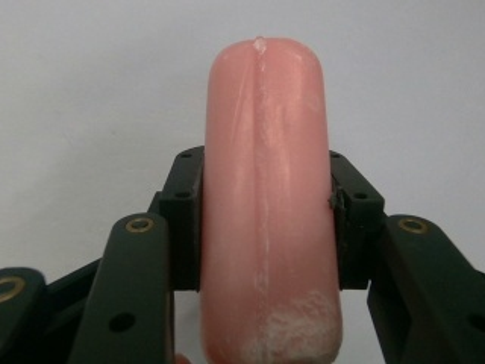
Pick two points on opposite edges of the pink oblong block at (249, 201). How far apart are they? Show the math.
Actual size ≈ 3.2 cm
Edges: (203, 203), (327, 198)
Size in pixels = √((327 - 203)² + (203 - 198)²) = 124 px
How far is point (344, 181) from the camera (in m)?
0.087
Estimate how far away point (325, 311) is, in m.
0.073
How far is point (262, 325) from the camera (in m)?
0.071
